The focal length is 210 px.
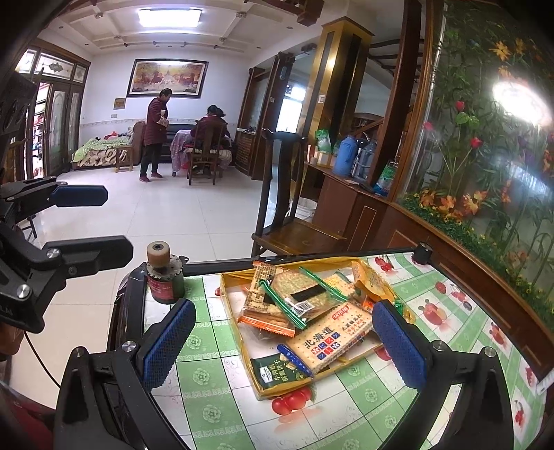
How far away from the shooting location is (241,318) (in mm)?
224

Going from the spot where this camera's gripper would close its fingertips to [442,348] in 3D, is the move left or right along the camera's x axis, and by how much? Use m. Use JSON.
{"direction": "right", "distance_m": 0.063}

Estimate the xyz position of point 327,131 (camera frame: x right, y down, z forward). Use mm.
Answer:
(445, -1052, 1873)

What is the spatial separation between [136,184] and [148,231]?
1.476 meters

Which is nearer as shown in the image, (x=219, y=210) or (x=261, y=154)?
(x=219, y=210)

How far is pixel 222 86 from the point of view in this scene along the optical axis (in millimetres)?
3895

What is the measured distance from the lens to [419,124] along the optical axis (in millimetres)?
1095

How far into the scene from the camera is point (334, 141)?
204.8 centimetres

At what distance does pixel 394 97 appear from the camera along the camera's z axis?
1.179m

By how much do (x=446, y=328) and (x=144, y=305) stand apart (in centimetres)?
57.7

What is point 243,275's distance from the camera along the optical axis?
319 mm

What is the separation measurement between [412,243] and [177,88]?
520.2 cm

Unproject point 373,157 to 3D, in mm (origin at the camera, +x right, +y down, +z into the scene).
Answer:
(700, -617, 1447)

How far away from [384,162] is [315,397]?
1.652m

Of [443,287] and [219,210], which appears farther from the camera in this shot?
[219,210]

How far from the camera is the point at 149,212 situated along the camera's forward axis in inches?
76.54

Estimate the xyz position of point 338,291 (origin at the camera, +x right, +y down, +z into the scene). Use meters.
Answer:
(0.082, 0.078, 0.300)

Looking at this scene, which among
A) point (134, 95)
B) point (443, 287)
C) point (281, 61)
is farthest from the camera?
point (134, 95)

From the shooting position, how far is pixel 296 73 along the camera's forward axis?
12.494ft

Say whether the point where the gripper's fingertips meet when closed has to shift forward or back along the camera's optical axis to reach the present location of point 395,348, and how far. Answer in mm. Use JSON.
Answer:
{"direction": "back", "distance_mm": 53}

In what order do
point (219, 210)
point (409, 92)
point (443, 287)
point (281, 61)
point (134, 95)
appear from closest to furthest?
point (443, 287)
point (409, 92)
point (219, 210)
point (281, 61)
point (134, 95)

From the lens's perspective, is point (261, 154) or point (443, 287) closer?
point (443, 287)

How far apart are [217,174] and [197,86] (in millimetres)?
2474

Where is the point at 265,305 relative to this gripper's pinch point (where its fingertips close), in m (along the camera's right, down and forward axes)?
(-0.020, 0.041, 0.108)

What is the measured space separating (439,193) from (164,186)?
3.149m

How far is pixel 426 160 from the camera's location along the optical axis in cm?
114.5

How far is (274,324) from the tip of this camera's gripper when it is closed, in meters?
0.114
